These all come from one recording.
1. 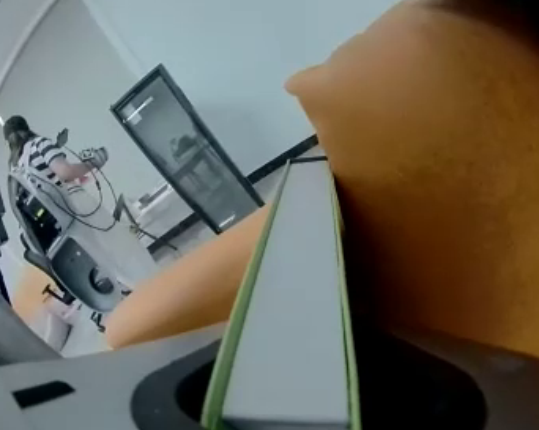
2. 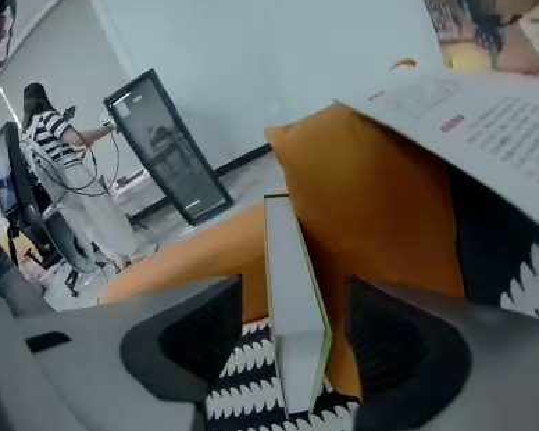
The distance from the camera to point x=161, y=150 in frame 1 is 141 cm.
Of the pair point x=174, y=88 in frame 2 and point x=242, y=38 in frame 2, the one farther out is point x=174, y=88 in frame 2.
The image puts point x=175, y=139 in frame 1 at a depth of 138 cm.
